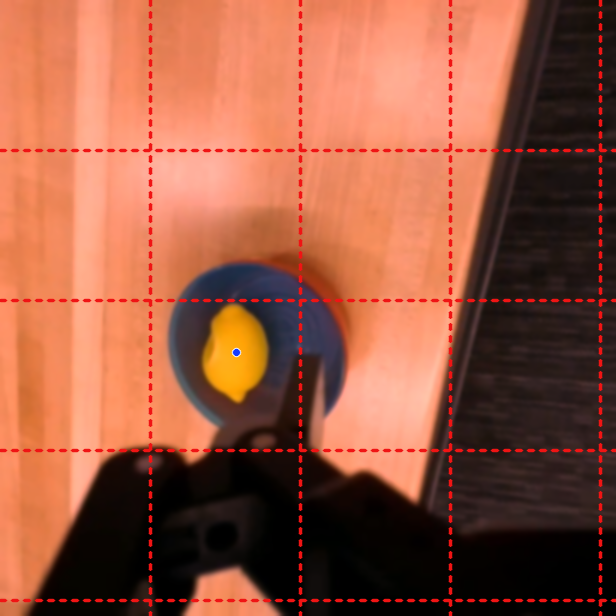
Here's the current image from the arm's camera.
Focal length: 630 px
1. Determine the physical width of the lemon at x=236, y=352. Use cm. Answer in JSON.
{"value_cm": 4.2}
